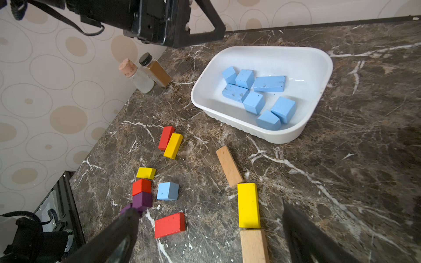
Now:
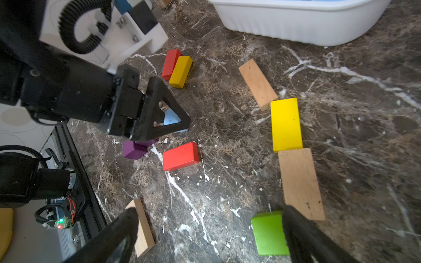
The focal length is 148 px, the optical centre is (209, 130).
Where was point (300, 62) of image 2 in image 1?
[258, 151]
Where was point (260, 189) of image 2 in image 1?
[231, 260]
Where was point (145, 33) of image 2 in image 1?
moved
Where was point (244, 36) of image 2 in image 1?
[221, 123]
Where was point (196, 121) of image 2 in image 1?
[184, 192]
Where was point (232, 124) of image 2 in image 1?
[211, 197]
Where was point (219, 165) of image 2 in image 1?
[200, 235]
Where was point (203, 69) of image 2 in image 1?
[191, 145]
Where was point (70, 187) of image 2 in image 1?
[66, 251]
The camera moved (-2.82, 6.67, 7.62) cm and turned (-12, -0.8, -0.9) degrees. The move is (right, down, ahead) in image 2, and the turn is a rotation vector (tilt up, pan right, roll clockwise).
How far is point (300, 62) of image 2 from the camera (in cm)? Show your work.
Same point in image 1: (258, 151)
Lens distortion: small, but non-square pixels can throw off triangulation
Depth by eye ≈ 20.2 cm
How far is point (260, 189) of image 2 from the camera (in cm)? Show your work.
Same point in image 1: (231, 260)
Lens distortion: small, but non-square pixels can throw off triangulation
Depth by eye ≈ 18.0 cm
